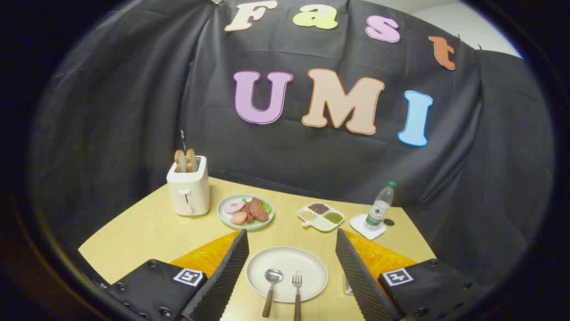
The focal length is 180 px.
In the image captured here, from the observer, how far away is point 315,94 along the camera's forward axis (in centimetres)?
75.8

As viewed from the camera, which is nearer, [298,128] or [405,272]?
[405,272]

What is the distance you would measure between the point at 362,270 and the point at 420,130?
0.910 meters

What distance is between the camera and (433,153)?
0.692 m

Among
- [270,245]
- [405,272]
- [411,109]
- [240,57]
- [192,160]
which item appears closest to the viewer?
[405,272]

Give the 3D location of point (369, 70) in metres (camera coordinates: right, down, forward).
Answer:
(0.383, -0.489, 0.667)

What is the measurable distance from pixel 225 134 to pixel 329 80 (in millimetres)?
598

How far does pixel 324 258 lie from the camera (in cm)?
43.3

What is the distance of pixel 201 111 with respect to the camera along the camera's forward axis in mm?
886

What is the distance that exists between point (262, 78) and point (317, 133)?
1.347 feet

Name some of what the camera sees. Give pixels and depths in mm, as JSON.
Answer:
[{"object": "plate", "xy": [310, 263], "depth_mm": 402}]

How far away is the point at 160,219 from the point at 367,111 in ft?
3.196

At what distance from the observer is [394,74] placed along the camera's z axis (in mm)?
643

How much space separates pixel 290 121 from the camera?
0.820 m

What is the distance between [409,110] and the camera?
679 millimetres

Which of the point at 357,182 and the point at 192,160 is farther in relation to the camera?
the point at 357,182

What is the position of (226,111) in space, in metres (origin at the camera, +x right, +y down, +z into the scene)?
(-0.305, -0.292, 0.863)

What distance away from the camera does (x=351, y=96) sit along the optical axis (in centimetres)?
72.7
